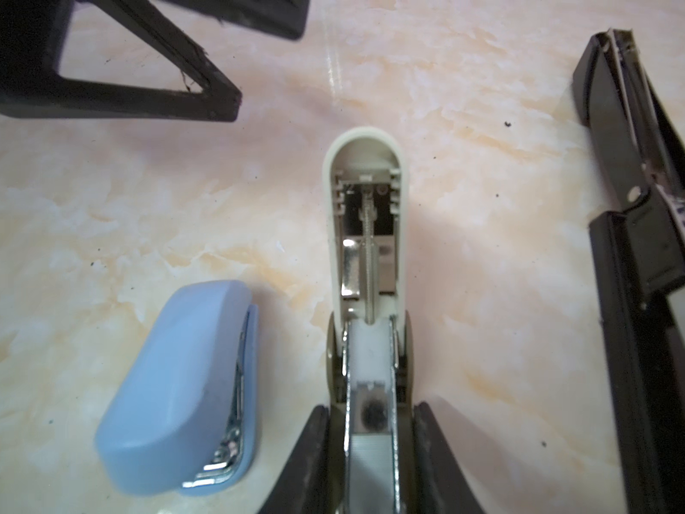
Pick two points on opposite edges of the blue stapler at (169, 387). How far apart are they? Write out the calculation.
Actual size ~ 4.0 cm
Endpoints: (120, 387), (257, 388)
Size in the image = sqrt((257 - 120)**2 + (388 - 387)**2) = 137 px
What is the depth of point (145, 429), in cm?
6.6
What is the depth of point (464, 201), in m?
0.152
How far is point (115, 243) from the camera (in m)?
0.145
